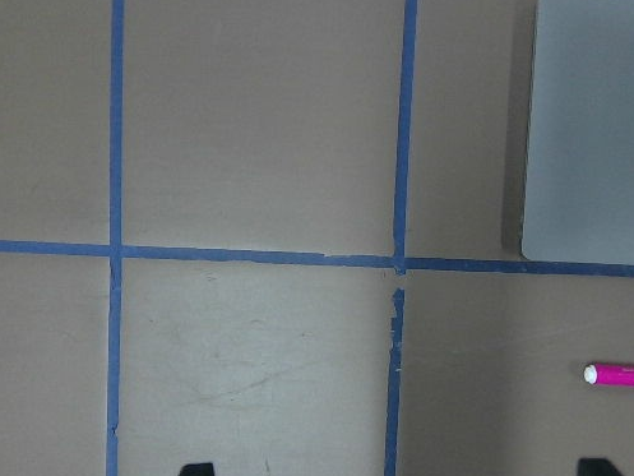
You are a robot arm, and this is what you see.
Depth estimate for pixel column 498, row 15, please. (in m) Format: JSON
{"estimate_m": 0.478}
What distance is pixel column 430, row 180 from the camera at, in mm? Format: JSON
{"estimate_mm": 487}
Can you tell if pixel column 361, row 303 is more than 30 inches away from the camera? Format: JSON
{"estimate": false}
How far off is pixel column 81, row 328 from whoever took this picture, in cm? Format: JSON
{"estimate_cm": 51.5}
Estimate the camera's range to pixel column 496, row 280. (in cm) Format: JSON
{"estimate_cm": 48.5}
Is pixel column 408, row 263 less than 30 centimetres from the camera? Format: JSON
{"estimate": false}
